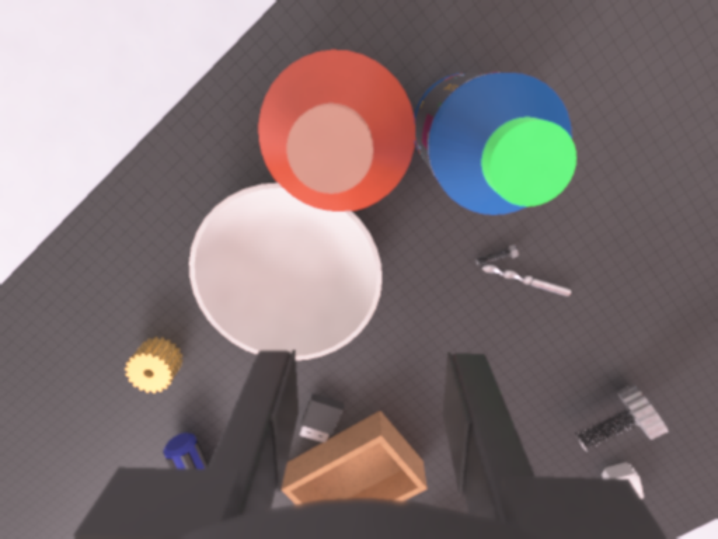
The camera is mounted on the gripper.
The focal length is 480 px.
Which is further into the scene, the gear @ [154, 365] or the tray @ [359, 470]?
Looks like the tray.
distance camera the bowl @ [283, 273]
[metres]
I'd say 0.333 m.
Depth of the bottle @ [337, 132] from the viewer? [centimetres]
Approximately 16.3 cm.
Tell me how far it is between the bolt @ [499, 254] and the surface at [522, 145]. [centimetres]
About 16.6 cm apart.
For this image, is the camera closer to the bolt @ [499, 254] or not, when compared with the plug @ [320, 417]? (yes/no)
yes
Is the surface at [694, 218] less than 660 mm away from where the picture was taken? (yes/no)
yes
